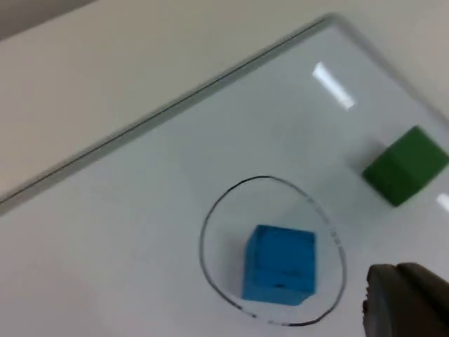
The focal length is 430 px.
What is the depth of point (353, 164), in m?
0.447
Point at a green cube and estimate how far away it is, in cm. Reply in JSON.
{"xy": [406, 165], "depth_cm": 39.7}
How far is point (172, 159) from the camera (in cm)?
41.7
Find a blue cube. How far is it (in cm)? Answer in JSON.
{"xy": [280, 274], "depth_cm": 32.7}
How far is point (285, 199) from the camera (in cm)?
41.6
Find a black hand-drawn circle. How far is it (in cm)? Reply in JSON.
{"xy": [231, 218], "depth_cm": 39.9}
